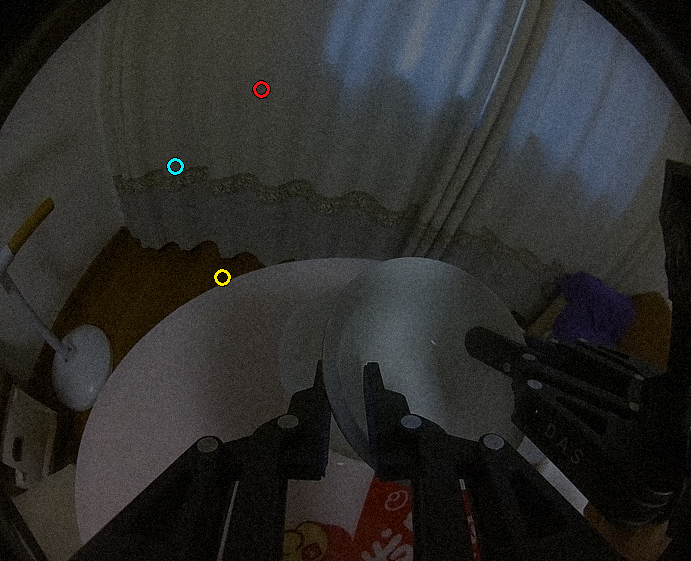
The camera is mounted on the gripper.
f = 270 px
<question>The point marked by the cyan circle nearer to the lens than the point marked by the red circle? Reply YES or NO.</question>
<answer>NO</answer>
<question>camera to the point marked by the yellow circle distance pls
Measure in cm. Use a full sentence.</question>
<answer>In this image, the depth of the point marked by the yellow circle is roughly 101.4 cm.</answer>
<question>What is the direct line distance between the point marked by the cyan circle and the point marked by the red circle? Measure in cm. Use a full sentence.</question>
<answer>A string stretched from the point marked by the cyan circle to the point marked by the red circle would measure 39.9 cm.</answer>
